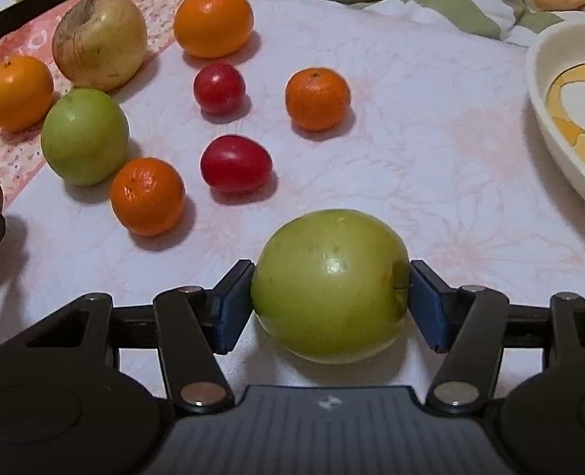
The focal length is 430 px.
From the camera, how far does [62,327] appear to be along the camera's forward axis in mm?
84

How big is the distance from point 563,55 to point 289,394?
0.274 metres

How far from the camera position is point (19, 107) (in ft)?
0.808

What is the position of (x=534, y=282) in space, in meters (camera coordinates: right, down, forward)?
(0.105, 0.024, 0.169)

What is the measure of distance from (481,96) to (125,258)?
22.0 centimetres

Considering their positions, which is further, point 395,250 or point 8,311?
point 8,311

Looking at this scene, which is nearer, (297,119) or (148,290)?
(148,290)

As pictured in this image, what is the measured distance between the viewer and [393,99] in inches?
9.43

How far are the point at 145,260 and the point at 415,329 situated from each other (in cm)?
12.6

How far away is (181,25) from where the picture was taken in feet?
0.859

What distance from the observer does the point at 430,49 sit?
0.860 ft

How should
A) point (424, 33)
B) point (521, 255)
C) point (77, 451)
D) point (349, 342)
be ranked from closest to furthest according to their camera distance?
point (77, 451) < point (349, 342) < point (521, 255) < point (424, 33)

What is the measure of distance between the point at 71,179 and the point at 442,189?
19.4 cm

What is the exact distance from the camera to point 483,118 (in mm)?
223

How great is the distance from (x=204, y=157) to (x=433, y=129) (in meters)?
0.123

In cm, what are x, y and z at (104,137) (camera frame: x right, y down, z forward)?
(-9.8, -4.8, 20.5)

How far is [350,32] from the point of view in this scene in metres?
0.281

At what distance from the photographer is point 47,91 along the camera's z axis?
0.258 meters

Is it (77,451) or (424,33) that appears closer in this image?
(77,451)

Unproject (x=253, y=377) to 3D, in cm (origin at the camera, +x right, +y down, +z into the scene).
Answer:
(-1.6, 5.6, 16.5)

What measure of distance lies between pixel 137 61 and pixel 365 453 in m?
0.285

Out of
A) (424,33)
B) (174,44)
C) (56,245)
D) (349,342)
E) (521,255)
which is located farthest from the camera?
(174,44)

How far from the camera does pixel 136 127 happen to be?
0.252m
